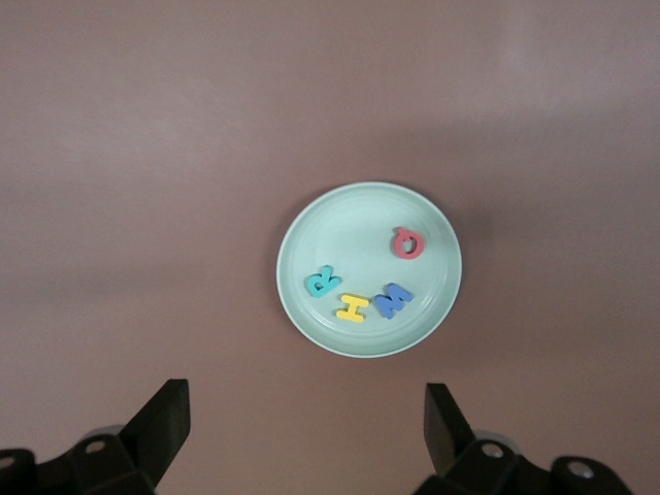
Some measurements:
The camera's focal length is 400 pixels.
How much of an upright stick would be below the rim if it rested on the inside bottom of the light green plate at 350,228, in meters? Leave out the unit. 0.024
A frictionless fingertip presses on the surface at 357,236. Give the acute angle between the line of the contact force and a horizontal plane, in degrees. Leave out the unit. 90
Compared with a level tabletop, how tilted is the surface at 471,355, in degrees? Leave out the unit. 0
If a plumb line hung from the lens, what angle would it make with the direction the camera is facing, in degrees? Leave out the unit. 16
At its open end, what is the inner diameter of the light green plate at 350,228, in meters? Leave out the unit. 0.191
